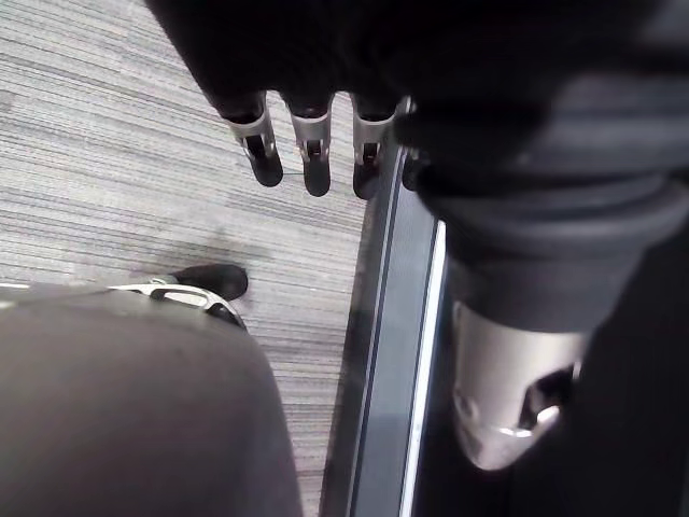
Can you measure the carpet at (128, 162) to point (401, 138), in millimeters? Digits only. 621
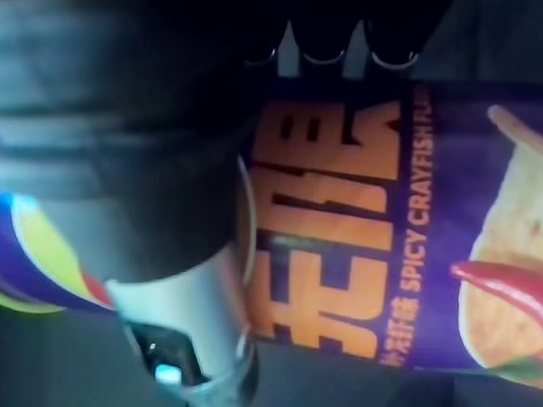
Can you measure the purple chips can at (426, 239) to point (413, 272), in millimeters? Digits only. 8
